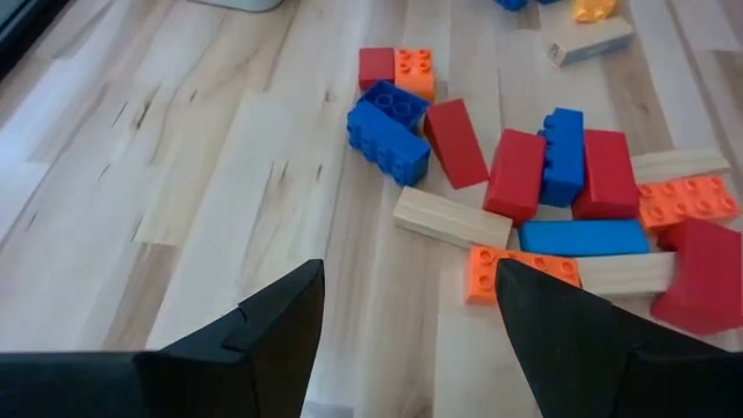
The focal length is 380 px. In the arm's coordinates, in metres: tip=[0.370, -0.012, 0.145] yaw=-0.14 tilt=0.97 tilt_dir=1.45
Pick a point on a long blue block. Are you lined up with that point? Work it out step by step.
Long blue block: pixel (565, 238)
Going straight down, the gripper lands at: (400, 377)
Offset right in the picture ≈ 0.108 m
Offset up in the picture ≈ 0.077 m
Picture right, in the arm's axes = (cos(yaw), sin(yaw)) = (cos(-0.14), sin(-0.14)) = (0.990, -0.140)
Picture up, in the arm's axes = (-sin(yaw), cos(yaw)) = (0.140, 0.990)
Move = offset right · picture right + offset up · picture up = 0.108 · (0.990, -0.140) + 0.077 · (0.140, 0.990) = (0.118, 0.061) m
New position = tip + move = (0.370, -0.012) + (0.118, 0.061) = (0.488, 0.049) m
Distance to move = √(0.118² + 0.061²) = 0.133 m
Lined up (within 0.02 m)? 0.133 ≥ 0.02, so no
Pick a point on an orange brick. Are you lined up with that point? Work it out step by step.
Orange brick: pixel (413, 62)
Going straight down, the gripper lands at: (400, 377)
Offset right in the picture ≈ 0.019 m
Offset up in the picture ≈ 0.235 m
Picture right, in the arm's axes = (cos(yaw), sin(yaw)) = (cos(-0.14), sin(-0.14)) = (0.990, -0.140)
Picture up, in the arm's axes = (-sin(yaw), cos(yaw)) = (0.140, 0.990)
Move = offset right · picture right + offset up · picture up = 0.019 · (0.990, -0.140) + 0.235 · (0.140, 0.990) = (0.052, 0.230) m
New position = tip + move = (0.370, -0.012) + (0.052, 0.230) = (0.422, 0.218) m
Distance to move = √(0.052² + 0.230²) = 0.236 m
Lined up (within 0.02 m)? 0.236 ≥ 0.02, so no
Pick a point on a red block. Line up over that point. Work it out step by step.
Red block: pixel (607, 201)
Going straight down, the gripper lands at: (400, 377)
Offset right in the picture ≈ 0.133 m
Offset up in the picture ≈ 0.094 m
Picture right, in the arm's axes = (cos(yaw), sin(yaw)) = (cos(-0.14), sin(-0.14)) = (0.990, -0.140)
Picture up, in the arm's axes = (-sin(yaw), cos(yaw)) = (0.140, 0.990)
Move = offset right · picture right + offset up · picture up = 0.133 · (0.990, -0.140) + 0.094 · (0.140, 0.990) = (0.145, 0.074) m
New position = tip + move = (0.370, -0.012) + (0.145, 0.074) = (0.515, 0.062) m
Distance to move = √(0.145² + 0.074²) = 0.163 m
Lined up before the move (within 0.02 m)? 0.163 ≥ 0.02, so no
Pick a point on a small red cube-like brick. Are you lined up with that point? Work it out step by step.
Small red cube-like brick: pixel (512, 195)
Going straight down, the gripper lands at: (400, 377)
Offset right in the picture ≈ 0.074 m
Offset up in the picture ≈ 0.098 m
Picture right, in the arm's axes = (cos(yaw), sin(yaw)) = (cos(-0.14), sin(-0.14)) = (0.990, -0.140)
Picture up, in the arm's axes = (-sin(yaw), cos(yaw)) = (0.140, 0.990)
Move = offset right · picture right + offset up · picture up = 0.074 · (0.990, -0.140) + 0.098 · (0.140, 0.990) = (0.087, 0.087) m
New position = tip + move = (0.370, -0.012) + (0.087, 0.087) = (0.457, 0.075) m
Distance to move = √(0.087² + 0.087²) = 0.123 m
Lined up (within 0.02 m)? 0.123 ≥ 0.02, so no
